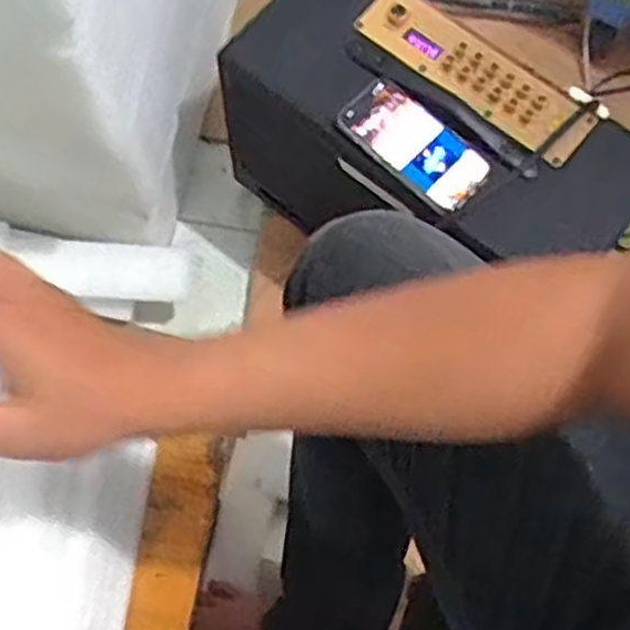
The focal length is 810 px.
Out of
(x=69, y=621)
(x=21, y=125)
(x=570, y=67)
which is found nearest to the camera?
(x=69, y=621)

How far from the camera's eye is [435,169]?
2.911ft

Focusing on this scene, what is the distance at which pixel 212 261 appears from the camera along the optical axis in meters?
1.231

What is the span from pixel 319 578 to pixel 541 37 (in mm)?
1005

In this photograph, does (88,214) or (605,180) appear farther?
(88,214)

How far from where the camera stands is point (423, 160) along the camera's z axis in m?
0.891

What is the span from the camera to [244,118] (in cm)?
103.1

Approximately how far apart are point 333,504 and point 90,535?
0.825 ft

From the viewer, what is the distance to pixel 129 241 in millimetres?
1095

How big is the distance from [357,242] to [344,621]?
1.336 feet

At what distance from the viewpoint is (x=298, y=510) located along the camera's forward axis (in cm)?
77.2

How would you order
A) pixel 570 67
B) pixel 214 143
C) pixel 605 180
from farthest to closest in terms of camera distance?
pixel 570 67 → pixel 214 143 → pixel 605 180

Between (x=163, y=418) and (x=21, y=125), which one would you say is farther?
(x=21, y=125)

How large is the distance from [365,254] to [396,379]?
0.214m

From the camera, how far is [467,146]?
2.970ft

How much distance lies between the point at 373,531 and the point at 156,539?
0.208 m

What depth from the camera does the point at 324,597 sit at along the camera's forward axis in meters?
0.792

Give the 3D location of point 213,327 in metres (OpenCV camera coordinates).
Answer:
(-0.147, 0.019, 1.171)

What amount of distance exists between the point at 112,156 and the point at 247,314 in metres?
0.371

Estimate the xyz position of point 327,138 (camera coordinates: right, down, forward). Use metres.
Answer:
(0.014, -0.198, 0.917)

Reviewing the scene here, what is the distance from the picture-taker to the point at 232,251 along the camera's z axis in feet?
4.010

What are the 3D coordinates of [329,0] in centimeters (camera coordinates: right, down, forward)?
(1.7, -36.0, 94.3)

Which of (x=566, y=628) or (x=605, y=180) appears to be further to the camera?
(x=605, y=180)
